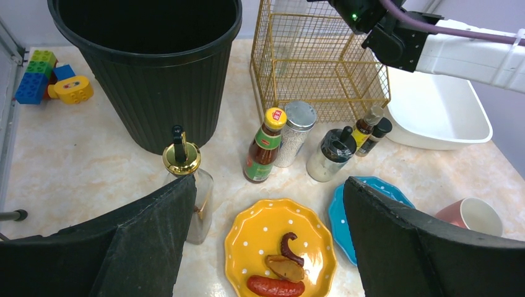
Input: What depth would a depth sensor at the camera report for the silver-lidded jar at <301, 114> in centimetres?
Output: Estimated at 46 centimetres.
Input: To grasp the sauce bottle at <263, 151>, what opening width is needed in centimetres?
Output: Close to 4 centimetres.
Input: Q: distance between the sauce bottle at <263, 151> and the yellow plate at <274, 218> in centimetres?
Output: 14 centimetres
